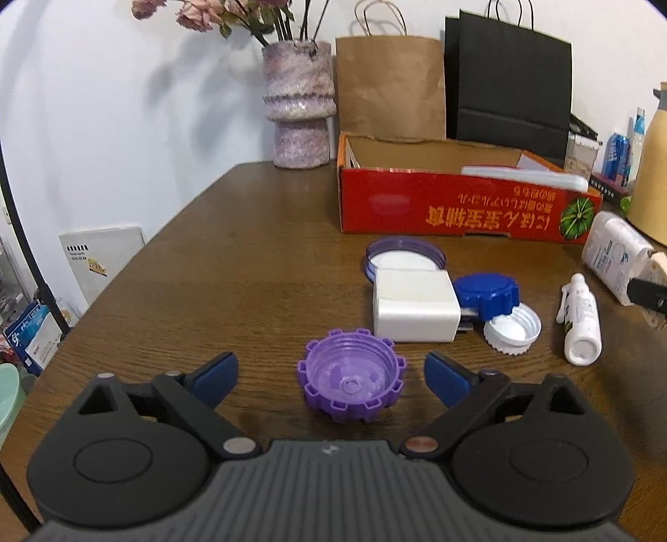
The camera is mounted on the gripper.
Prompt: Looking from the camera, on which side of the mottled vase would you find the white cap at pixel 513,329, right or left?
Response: Right

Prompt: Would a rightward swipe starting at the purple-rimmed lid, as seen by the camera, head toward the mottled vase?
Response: No

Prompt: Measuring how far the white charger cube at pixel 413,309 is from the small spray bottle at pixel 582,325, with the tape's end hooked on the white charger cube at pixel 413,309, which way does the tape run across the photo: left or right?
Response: Right

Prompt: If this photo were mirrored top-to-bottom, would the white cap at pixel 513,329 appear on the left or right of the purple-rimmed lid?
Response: Right

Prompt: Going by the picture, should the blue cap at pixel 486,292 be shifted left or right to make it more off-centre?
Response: Right

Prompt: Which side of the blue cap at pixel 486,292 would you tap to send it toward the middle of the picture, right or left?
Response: Right

